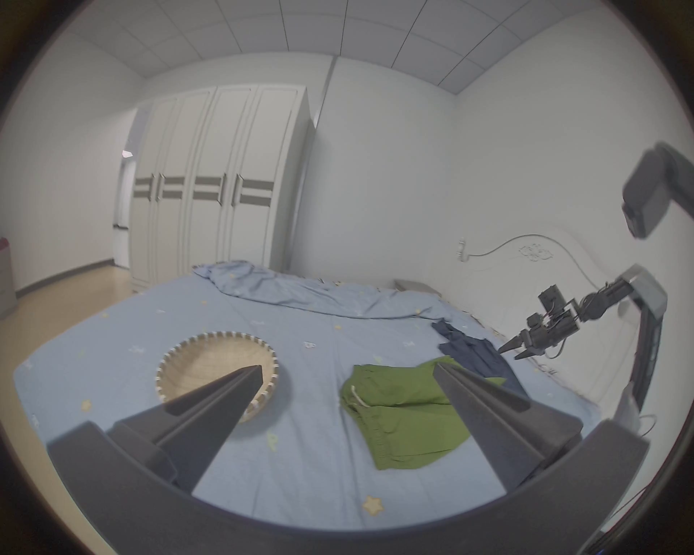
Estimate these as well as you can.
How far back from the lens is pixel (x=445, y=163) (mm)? Its depth is about 1737 mm.
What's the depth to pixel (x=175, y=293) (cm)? Close to 68.5 cm.
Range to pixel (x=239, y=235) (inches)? 50.1 in or so.
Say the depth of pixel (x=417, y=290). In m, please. 1.721 m from the camera.
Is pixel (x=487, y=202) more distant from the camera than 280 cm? No
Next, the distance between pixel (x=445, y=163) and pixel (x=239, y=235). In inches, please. Best guess: 85.5 in.
